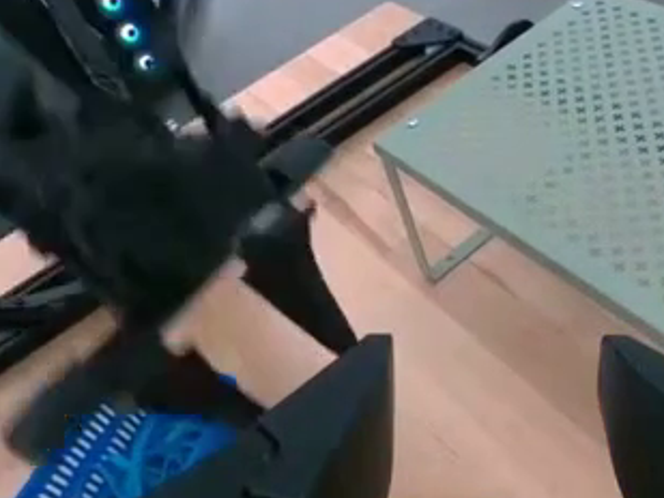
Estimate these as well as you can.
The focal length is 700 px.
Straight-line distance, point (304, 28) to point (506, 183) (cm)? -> about 243.1 centimetres
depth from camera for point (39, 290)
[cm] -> about 70.7 centimetres
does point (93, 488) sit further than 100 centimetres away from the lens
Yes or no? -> no
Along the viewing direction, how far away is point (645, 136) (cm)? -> about 40.5 centimetres
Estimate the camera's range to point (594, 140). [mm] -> about 418 millimetres
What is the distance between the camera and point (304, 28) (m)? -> about 2.704 metres
